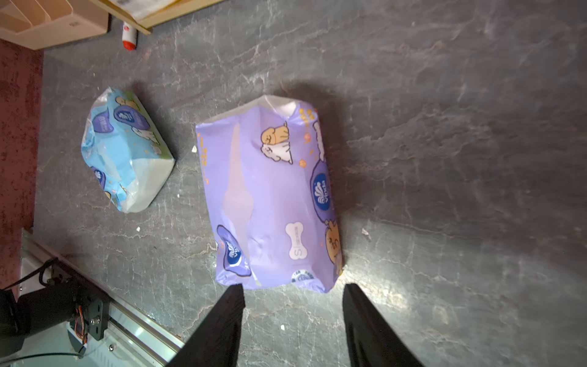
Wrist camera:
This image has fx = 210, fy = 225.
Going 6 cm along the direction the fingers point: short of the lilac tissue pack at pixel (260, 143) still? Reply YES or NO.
YES
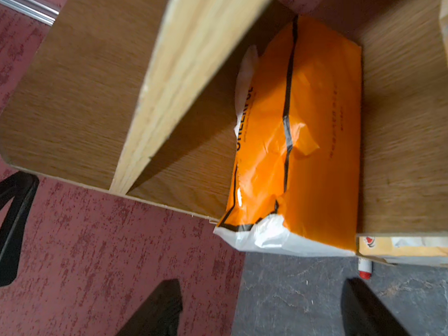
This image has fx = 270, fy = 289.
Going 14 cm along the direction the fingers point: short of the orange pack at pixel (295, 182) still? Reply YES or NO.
NO
